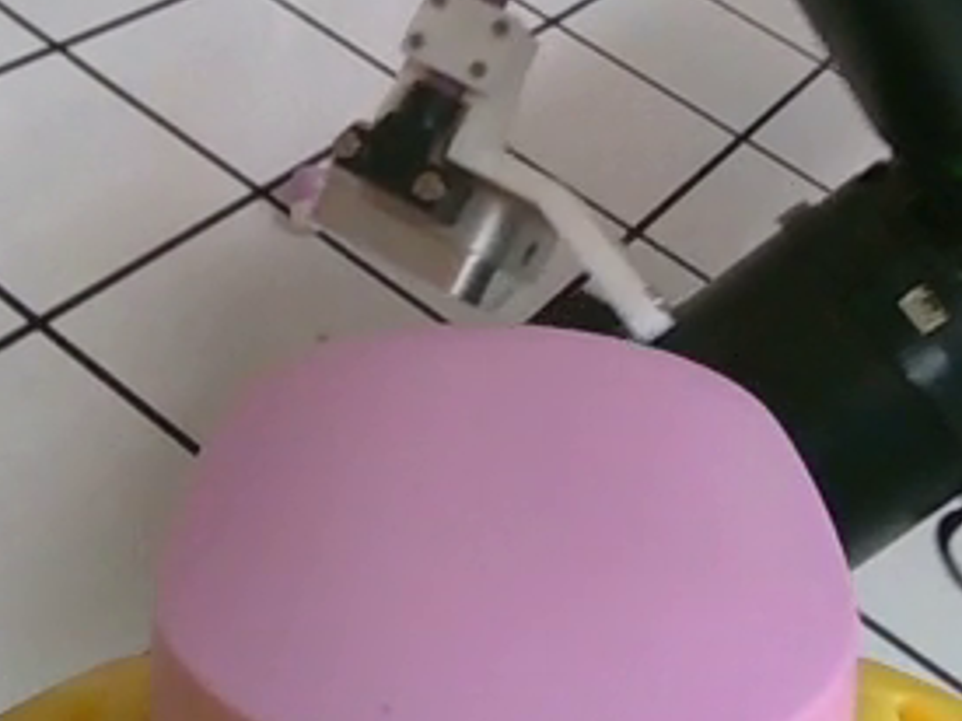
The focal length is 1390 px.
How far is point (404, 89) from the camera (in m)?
0.263
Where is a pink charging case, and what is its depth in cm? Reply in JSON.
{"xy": [508, 631], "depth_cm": 6.8}
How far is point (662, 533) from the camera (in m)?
0.075
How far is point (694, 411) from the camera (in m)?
0.086
